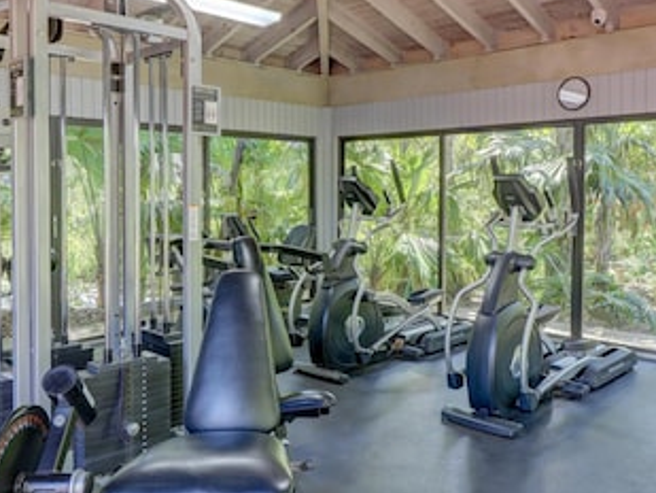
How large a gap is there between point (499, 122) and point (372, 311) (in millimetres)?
2438

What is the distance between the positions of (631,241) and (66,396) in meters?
5.29

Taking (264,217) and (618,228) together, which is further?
(264,217)

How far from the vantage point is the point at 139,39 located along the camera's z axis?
3.28 meters

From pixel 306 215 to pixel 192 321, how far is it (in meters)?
4.99

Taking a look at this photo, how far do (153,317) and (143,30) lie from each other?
1.46 meters

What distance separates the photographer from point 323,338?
17.6 ft

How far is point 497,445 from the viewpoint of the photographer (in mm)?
3942

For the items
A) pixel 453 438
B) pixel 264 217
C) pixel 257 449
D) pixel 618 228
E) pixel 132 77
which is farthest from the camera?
pixel 264 217

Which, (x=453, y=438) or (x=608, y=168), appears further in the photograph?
(x=608, y=168)

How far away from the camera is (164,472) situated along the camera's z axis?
6.98 ft

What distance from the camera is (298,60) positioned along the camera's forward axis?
782 centimetres

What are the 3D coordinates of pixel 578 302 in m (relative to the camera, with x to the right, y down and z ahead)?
(2.30, 0.51, 6.20)

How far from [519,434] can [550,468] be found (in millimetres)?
455

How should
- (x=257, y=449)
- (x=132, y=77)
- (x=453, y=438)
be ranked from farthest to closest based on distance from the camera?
(x=453, y=438)
(x=132, y=77)
(x=257, y=449)

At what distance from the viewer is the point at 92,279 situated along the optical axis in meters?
5.55

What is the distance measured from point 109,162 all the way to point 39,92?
1.93ft

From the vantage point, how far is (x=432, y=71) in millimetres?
7229

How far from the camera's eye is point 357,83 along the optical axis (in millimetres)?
7891

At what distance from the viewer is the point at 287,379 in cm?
538

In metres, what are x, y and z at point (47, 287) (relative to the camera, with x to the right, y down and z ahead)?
(-1.09, 0.16, 2.73)

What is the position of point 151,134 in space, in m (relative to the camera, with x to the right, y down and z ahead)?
(-0.88, -0.56, 3.44)

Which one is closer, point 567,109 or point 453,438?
point 453,438
